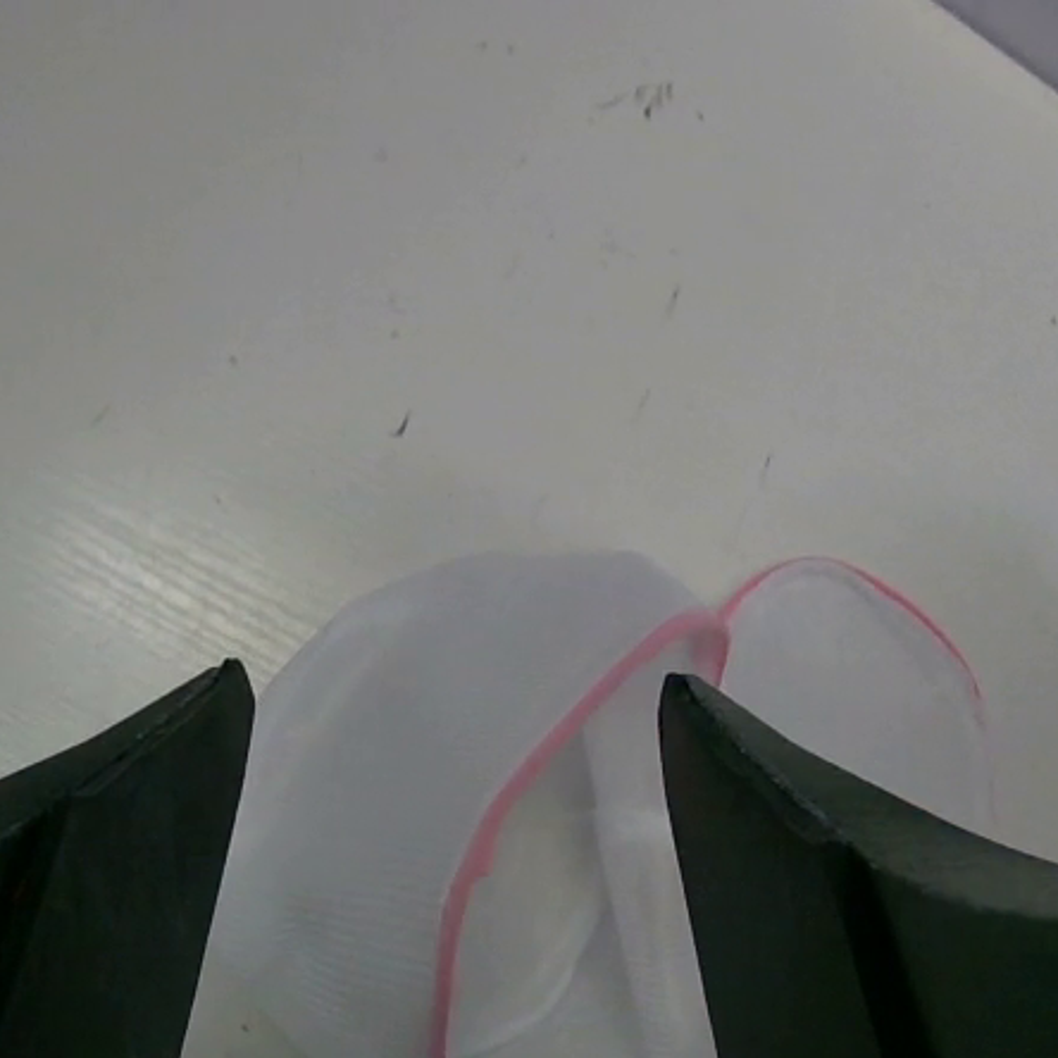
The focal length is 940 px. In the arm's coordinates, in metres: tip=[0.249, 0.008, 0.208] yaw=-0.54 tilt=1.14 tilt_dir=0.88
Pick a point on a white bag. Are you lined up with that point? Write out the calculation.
White bag: at (453, 916)
Where the gripper would land if lowered straight down: (301, 752)
Error right in the image ≈ 0.057 m
Error up in the image ≈ -0.057 m
Image right, in the arm's axes = (cos(yaw), sin(yaw)) = (cos(-0.54), sin(-0.54)) = (0.858, -0.514)
Image up, in the arm's axes = (-sin(yaw), cos(yaw)) = (0.514, 0.858)
Move = error right × image right + error up × image up = 0.057 × (0.858, -0.514) + (-0.057) × (0.514, 0.858) = (0.020, -0.078) m
New position = tip + move = (0.249, 0.008) + (0.020, -0.078) = (0.269, -0.070) m
Distance to move = √(0.020² + (-0.078)²) = 0.081 m
Lined up (within 0.02 m)? 0.081 ≥ 0.02, so no
